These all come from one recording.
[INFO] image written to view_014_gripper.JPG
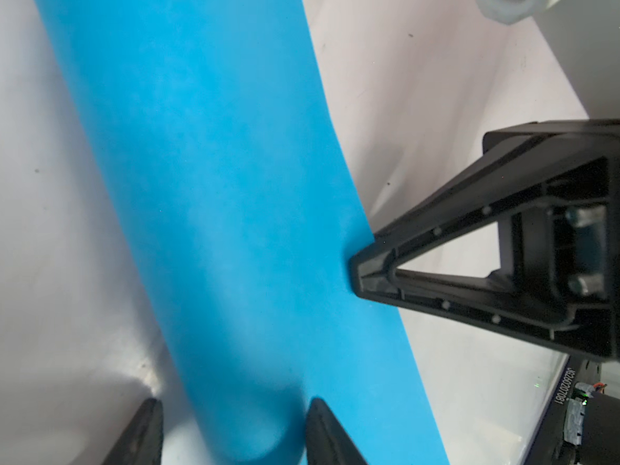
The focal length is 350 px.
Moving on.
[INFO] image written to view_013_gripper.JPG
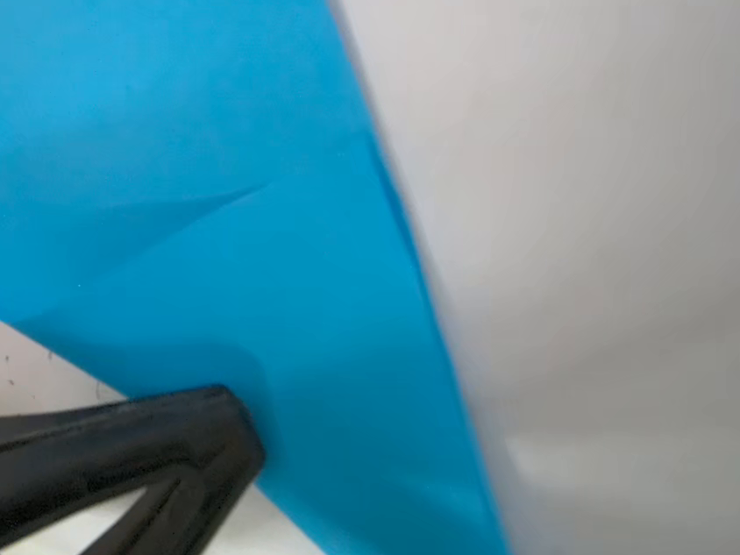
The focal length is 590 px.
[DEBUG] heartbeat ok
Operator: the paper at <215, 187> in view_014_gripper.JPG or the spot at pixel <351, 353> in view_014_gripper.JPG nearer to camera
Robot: paper at <215, 187> in view_014_gripper.JPG
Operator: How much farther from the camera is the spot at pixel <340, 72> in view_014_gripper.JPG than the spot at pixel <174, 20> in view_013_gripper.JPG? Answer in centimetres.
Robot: 3.7
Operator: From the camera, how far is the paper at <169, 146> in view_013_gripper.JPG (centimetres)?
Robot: 10.3
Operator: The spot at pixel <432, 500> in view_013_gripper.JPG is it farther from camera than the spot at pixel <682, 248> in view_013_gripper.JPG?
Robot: Yes.
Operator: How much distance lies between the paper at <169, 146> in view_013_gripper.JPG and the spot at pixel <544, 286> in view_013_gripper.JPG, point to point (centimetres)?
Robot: 6.4
